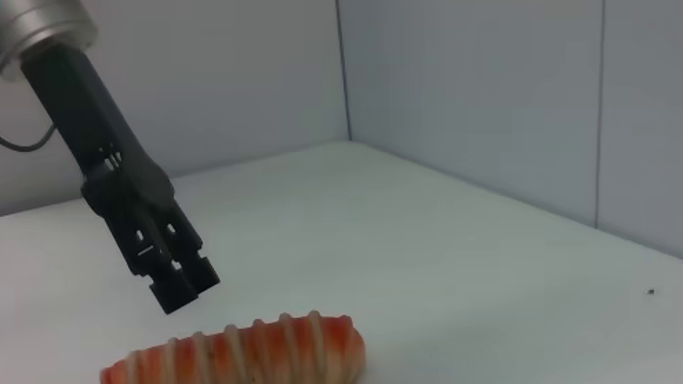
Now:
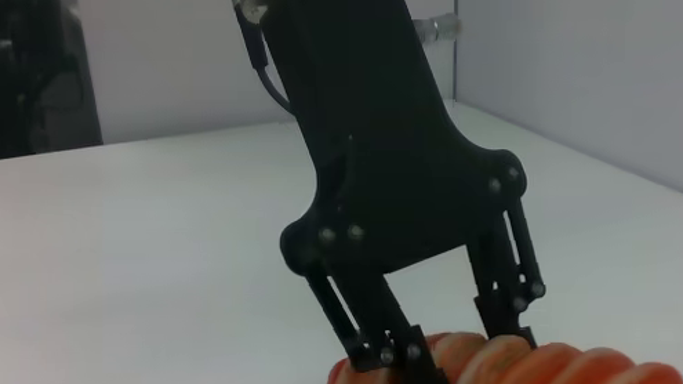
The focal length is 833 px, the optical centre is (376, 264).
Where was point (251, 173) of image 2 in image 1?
hidden
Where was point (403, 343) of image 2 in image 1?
moved
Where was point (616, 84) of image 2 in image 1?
[497, 118]
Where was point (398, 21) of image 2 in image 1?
moved
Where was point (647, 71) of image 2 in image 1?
[523, 103]
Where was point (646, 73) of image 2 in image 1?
[523, 106]
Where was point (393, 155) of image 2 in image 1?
moved
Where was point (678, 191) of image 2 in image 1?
[564, 216]
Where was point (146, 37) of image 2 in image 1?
[28, 105]
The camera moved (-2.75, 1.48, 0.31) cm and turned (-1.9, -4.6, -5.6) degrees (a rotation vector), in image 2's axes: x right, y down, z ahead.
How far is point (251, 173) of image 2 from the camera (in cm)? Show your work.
Match in image 1: hidden, so can't triangulate
Estimated depth ≈ 77.3 cm
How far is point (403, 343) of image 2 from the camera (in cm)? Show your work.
Match in image 1: it moved, so can't triangulate
Estimated depth ≈ 24.7 cm
